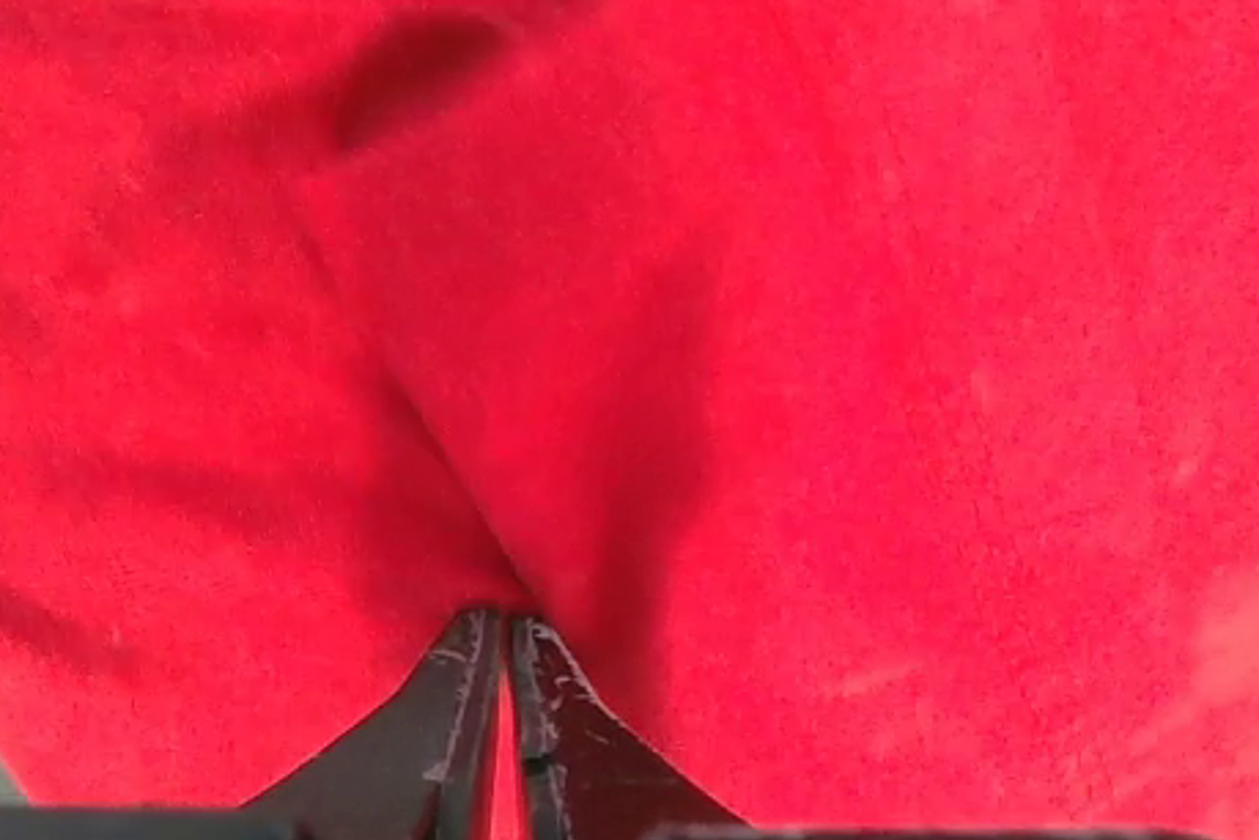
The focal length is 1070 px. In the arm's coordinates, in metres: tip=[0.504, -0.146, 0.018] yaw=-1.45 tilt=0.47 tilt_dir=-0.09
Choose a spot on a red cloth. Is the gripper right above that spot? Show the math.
Red cloth: at (813, 267)
Going straight down, the gripper lands at: (500, 637)
Error right in the image ≈ 0.037 m
Error up in the image ≈ 0.052 m
Image right, in the arm's axes = (cos(yaw), sin(yaw)) = (cos(-1.45), sin(-1.45)) = (0.121, -0.993)
Image up, in the arm's axes = (-sin(yaw), cos(yaw)) = (0.993, 0.121)
Move = error right * image right + error up * image up = 0.037 * (0.121, -0.993) + 0.052 * (0.993, 0.121) = (0.056, -0.030) m
Goal = tip + move = (0.504, -0.146) + (0.056, -0.030) = (0.560, -0.176) m
Length of the move = sqrt(0.056^2 + (-0.030)^2) = 0.064 m
Lined up (within 0.02 m)? 0.064 >= 0.02, so no
